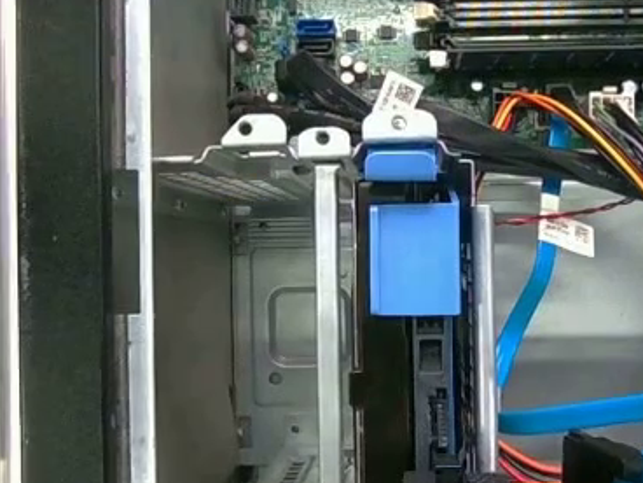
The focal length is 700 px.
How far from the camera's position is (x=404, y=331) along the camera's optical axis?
6.53 inches

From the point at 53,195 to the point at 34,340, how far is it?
3.1 centimetres

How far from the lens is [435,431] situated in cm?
16.6

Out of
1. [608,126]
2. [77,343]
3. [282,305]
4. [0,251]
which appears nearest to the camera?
[77,343]

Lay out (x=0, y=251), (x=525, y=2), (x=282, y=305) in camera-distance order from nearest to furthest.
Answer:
(x=525, y=2)
(x=282, y=305)
(x=0, y=251)

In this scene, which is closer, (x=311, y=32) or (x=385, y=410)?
(x=385, y=410)

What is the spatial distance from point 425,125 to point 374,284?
0.127ft

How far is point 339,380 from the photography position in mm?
167

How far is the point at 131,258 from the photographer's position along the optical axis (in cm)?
16.0

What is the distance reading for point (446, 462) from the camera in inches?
6.46

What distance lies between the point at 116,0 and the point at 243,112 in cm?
11.5

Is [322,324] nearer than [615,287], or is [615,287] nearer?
[322,324]

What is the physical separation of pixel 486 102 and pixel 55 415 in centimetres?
21.3

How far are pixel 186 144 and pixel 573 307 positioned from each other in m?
0.186

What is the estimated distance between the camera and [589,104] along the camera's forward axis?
0.272 metres

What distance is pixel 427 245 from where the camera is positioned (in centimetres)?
16.1

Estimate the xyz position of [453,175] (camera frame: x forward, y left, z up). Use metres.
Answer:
(0.169, -0.033, 0.016)

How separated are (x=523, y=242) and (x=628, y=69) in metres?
0.088

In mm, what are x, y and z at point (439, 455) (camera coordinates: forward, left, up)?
(165, -29, -52)

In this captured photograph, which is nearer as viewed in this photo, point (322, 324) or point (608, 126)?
point (322, 324)

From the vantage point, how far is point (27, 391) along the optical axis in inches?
6.13

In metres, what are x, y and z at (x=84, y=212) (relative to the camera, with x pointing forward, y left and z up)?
(0.155, 0.050, 0.006)

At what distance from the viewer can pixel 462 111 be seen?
29.8 cm
